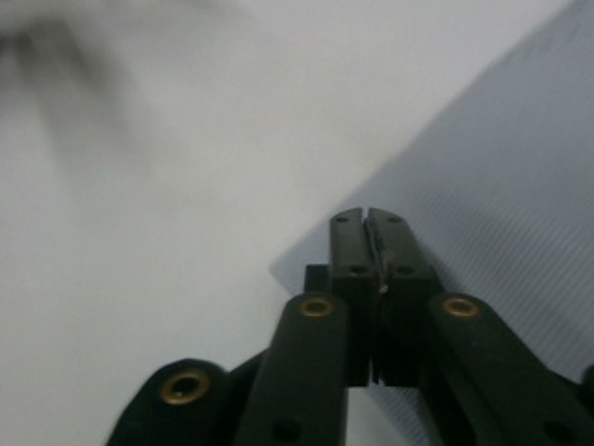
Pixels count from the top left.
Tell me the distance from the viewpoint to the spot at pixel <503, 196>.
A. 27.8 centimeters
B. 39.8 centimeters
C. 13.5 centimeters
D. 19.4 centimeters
C
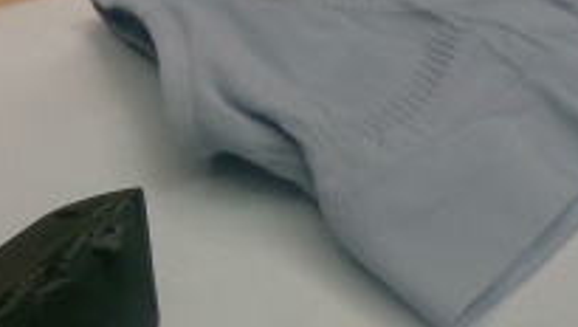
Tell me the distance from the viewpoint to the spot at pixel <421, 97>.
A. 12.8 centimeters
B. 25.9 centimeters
B
